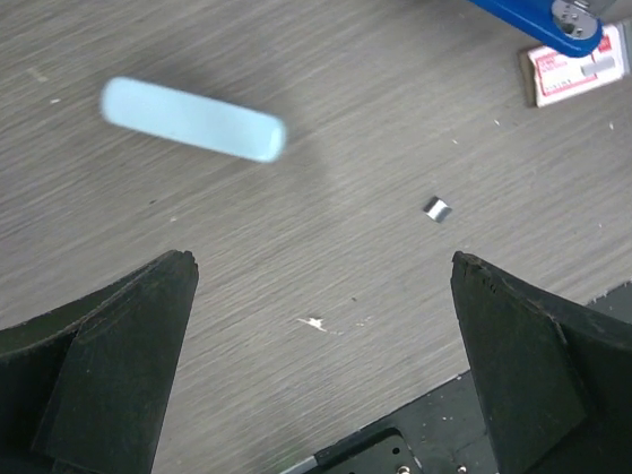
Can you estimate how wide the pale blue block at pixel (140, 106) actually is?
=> ~2.7 centimetres
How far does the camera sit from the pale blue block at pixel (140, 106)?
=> ~24.5 centimetres
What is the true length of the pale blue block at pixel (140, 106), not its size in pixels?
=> ~10.4 centimetres
